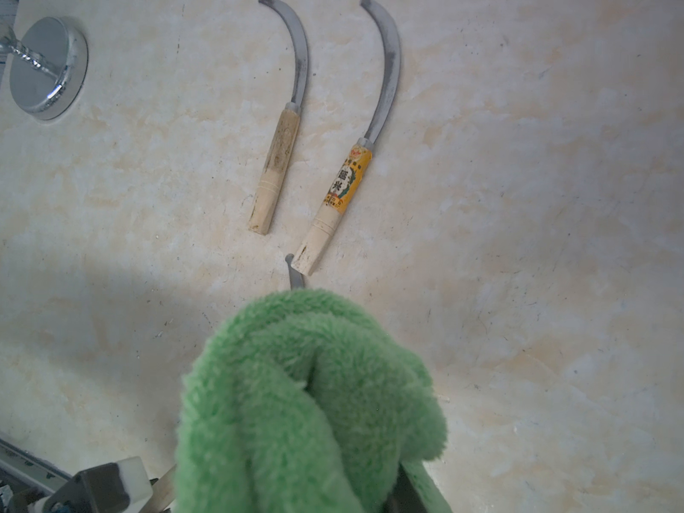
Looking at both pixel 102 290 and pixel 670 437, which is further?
pixel 102 290

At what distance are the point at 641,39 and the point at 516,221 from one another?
0.522ft

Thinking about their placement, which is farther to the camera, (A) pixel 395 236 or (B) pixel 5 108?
(B) pixel 5 108

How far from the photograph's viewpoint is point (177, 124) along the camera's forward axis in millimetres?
372

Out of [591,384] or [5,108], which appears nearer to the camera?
[591,384]

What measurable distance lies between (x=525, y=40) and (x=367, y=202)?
189mm

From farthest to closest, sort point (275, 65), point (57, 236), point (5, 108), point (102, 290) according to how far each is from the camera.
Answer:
point (5, 108), point (57, 236), point (102, 290), point (275, 65)

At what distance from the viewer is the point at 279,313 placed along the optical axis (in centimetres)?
7.1

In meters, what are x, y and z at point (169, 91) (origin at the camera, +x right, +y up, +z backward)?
(-0.229, 0.203, -0.384)

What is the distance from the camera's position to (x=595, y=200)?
9.42 inches

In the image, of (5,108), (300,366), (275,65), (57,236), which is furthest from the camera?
(5,108)

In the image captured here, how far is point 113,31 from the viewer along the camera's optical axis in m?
0.431

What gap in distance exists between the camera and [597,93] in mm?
251

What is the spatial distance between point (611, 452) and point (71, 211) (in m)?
0.653

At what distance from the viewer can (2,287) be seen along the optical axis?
0.427 meters

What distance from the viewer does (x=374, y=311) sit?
0.272m

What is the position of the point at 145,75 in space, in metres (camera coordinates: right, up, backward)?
(-0.272, 0.233, -0.400)

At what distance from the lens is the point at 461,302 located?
25.4cm

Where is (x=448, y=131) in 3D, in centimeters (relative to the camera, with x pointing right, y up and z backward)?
(9.9, 10.7, -27.8)

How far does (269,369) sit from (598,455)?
0.281 metres

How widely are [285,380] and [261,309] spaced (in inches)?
0.67

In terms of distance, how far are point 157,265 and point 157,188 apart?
9.4cm

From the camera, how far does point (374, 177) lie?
0.291 meters
